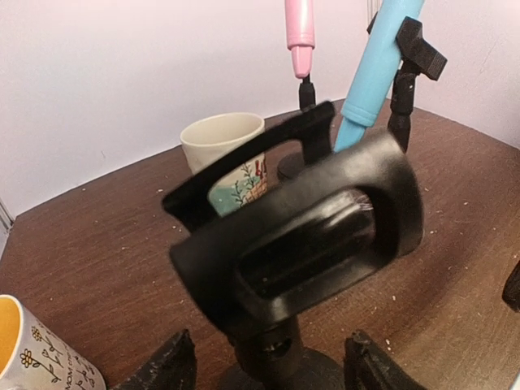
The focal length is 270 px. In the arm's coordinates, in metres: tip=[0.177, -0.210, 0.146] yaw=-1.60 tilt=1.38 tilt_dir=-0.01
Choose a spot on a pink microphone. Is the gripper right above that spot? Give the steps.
Pink microphone: pixel (298, 11)
Going straight down, the gripper lands: below the image
Error right in the image ≈ 0.041 m
Error up in the image ≈ 0.281 m
Image right, in the arm's axes = (cos(yaw), sin(yaw)) = (cos(-1.60), sin(-1.60)) = (-0.029, -1.000)
Image up, in the arm's axes = (-sin(yaw), cos(yaw)) = (1.000, -0.029)
Move = error right · image right + error up · image up = 0.041 · (-0.029, -1.000) + 0.281 · (1.000, -0.029) = (0.280, -0.049) m
New position = tip + move = (0.177, -0.210) + (0.280, -0.049) = (0.457, -0.259) m
Distance to move = √(0.280² + (-0.049)²) = 0.284 m
Lined up (within 0.02 m)? 0.284 ≥ 0.02, so no
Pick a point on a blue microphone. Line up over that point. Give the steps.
Blue microphone: pixel (379, 62)
Going straight down, the gripper lands: below the image
Error right in the image ≈ 0.094 m
Error up in the image ≈ 0.175 m
Image right, in the arm's axes = (cos(yaw), sin(yaw)) = (cos(-1.60), sin(-1.60)) = (-0.029, -1.000)
Image up, in the arm's axes = (-sin(yaw), cos(yaw)) = (1.000, -0.029)
Move = error right · image right + error up · image up = 0.094 · (-0.029, -1.000) + 0.175 · (1.000, -0.029) = (0.172, -0.099) m
New position = tip + move = (0.177, -0.210) + (0.172, -0.099) = (0.349, -0.309) m
Distance to move = √(0.172² + (-0.099)²) = 0.198 m
Lined up before moving (within 0.02 m)? 0.198 ≥ 0.02, so no
